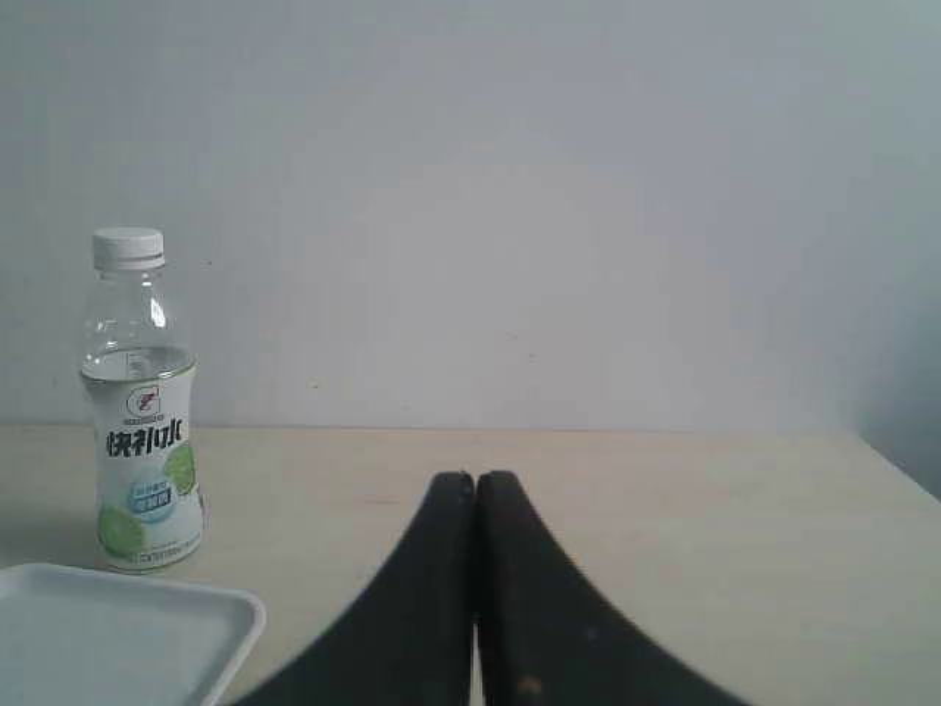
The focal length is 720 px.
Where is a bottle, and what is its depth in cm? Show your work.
Location: (138, 361)
Edges: (129, 228), (149, 569)
Span in the image = √((149 − 129)² + (569 − 228)²) = 342 px
True span ≈ 23.5 cm
Depth = focal length × true span ÷ span in the image = 720 × 23.5 ÷ 342 = 49.5 cm
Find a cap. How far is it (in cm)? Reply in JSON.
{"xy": [122, 249], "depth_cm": 43.3}
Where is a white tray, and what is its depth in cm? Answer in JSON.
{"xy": [96, 639], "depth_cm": 44.4}
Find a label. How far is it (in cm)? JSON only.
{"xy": [149, 489], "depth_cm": 48.3}
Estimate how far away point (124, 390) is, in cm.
45.6
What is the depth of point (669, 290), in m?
0.695
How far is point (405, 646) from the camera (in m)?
0.067
